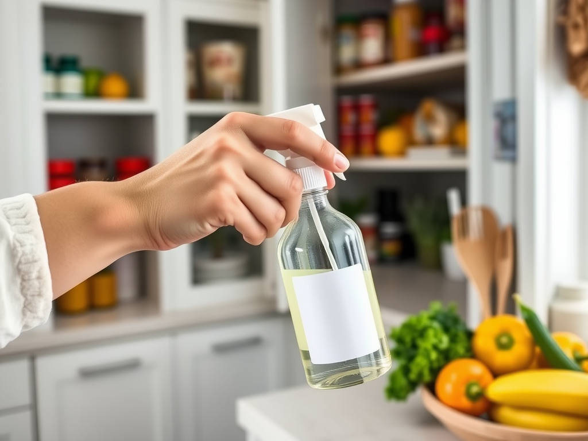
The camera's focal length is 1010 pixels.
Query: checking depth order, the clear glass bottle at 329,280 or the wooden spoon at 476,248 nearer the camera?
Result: clear glass bottle
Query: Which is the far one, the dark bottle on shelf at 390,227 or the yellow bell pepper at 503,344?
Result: dark bottle on shelf
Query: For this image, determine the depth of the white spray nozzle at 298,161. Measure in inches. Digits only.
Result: 33.6
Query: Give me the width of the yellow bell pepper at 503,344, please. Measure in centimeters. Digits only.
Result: 7.1
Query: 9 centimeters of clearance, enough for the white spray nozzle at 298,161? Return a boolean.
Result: true
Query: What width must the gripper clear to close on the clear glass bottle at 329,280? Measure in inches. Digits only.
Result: 2.8
